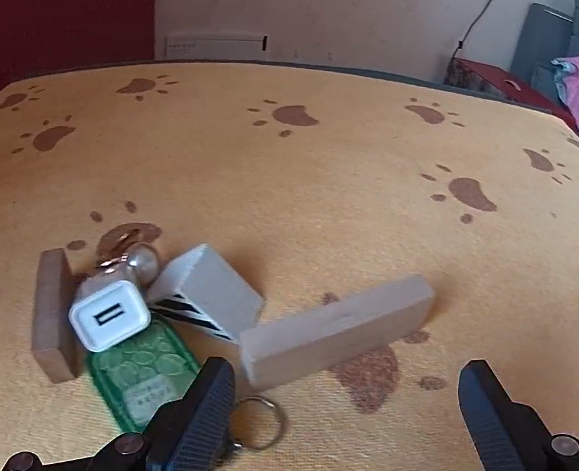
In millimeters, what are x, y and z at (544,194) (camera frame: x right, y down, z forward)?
(225, -40, 305)

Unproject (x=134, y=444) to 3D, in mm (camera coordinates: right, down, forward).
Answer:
(-35, 44, 74)

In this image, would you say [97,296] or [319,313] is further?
[319,313]

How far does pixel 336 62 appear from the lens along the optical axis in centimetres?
152.8

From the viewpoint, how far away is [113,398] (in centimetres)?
13.5

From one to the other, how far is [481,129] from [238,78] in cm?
26.4

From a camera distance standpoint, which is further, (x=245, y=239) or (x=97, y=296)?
(x=245, y=239)

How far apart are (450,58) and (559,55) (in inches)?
19.83

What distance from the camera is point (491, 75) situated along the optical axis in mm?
1325

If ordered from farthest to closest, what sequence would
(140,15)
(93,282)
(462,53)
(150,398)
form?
1. (462,53)
2. (140,15)
3. (93,282)
4. (150,398)

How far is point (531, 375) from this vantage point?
0.569 feet

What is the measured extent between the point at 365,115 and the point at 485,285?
0.688 feet

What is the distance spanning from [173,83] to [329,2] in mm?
1259

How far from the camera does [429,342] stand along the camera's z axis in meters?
0.19

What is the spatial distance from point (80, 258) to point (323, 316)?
0.14m

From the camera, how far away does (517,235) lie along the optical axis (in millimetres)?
257

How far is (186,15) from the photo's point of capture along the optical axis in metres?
1.37

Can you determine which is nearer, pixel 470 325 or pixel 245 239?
pixel 470 325

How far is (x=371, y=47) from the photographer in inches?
58.56

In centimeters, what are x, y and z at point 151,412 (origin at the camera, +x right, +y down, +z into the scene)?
(-5.3, 6.4, 13.3)

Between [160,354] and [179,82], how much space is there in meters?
0.32

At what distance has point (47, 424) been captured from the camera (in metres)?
0.14

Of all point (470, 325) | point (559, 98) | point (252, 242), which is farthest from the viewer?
point (559, 98)
